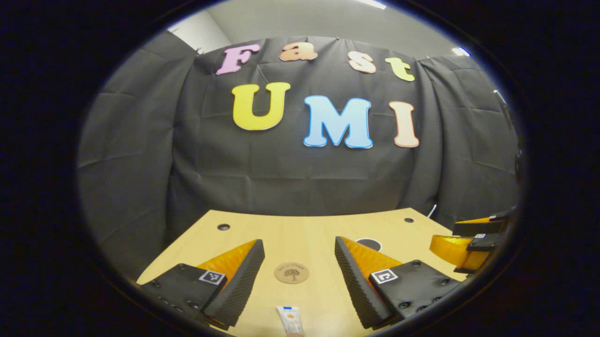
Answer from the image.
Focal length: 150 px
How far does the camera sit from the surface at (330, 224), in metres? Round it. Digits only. 0.65
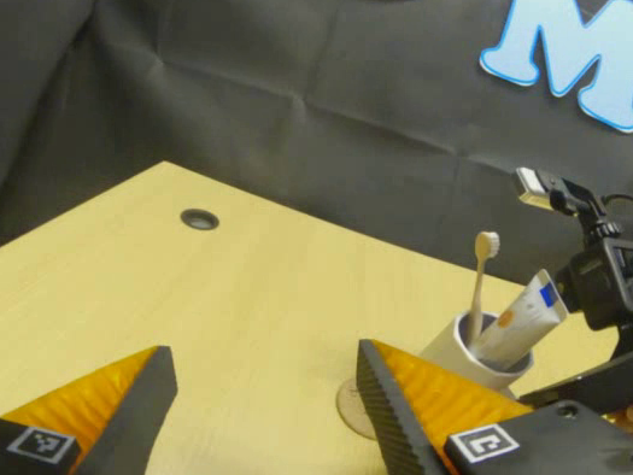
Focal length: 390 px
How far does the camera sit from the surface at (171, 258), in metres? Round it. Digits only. 0.48
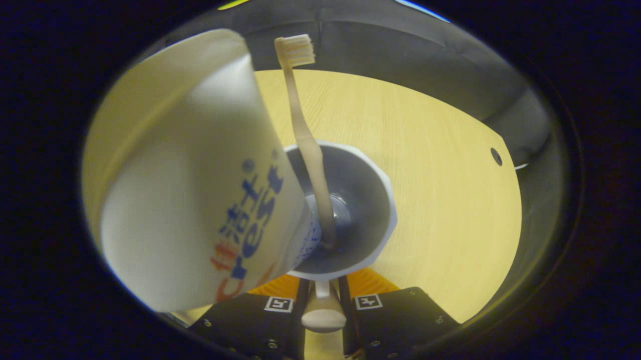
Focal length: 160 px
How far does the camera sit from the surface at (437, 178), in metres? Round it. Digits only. 0.19
